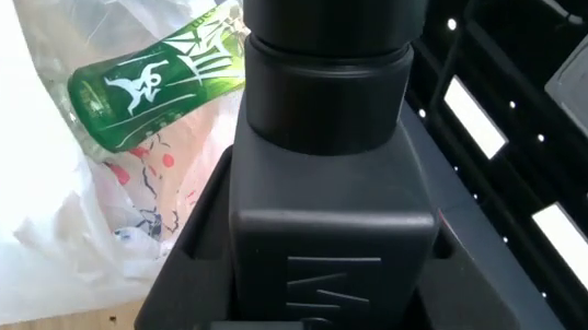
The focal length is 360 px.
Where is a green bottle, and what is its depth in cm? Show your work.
Position in the image: (139, 90)
Edge pixels: (149, 48), (180, 117)
Span in the image = sqrt((180 - 149)^2 + (117 - 48)^2) = 76 px
Physical span: about 5.6 cm
Depth = focal length * physical span / span in the image = 360 * 5.6 / 76 = 26.5 cm
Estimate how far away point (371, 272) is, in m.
0.07
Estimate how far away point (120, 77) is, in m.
0.27
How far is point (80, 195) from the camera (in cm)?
12.6
